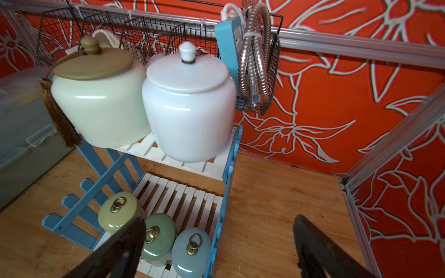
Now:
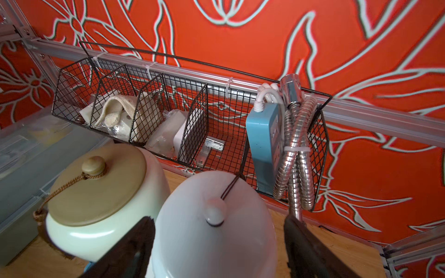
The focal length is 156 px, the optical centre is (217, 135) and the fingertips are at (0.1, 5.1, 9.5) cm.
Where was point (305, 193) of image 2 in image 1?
[260, 77]
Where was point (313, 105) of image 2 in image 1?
[264, 7]
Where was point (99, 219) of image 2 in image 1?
[99, 76]
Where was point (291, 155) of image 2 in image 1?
[248, 40]
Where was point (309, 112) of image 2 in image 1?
[261, 10]
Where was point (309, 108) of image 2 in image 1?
[261, 6]
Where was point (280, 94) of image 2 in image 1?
[241, 11]
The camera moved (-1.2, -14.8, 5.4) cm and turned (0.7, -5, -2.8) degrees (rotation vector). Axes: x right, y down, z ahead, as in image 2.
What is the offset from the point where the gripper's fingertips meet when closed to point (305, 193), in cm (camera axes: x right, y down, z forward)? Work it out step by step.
Same point in image 1: (260, 77)
Lens distortion: small
With the camera's turn undone = (260, 77) rotated by (-0.7, 5, 2.8) degrees = (278, 80)
Shift in y = 80 − 193 = -113 px
Pixels from centre = 80 − 135 = -55 px
Depth = (focal length × move down − pixels from centre × move ahead) ÷ shift = (156 × (-14.8) − (-55) × 5.4) ÷ (-113) = (-2308.8 − (-297)) ÷ (-113) = -2011.8 ÷ (-113) = 17.8 cm
Right of the camera ≈ 10.1 cm
Down from the camera ≈ 6.2 cm
From the fingertips = (right, down, depth) − fingertips = (10.1, 6.2, 17.8) − (0.1, 5.1, 9.5) = (10.0, 1.1, 8.3) cm
Would closing now pinch that exact spot? no
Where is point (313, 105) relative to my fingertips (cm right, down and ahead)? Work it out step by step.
Same point in image 1: (264, 7)
Lens distortion: small, but non-square pixels can throw off triangulation
Depth by eye ≈ 18.7 cm
Right of the camera ≈ 11.5 cm
Down from the camera ≈ -3.4 cm
From the fingertips = (right, down, depth) − fingertips = (11.5, -3.4, 18.7) − (0.1, 5.1, 9.5) = (11.4, -8.5, 9.2) cm
Would closing now pinch that exact spot? no
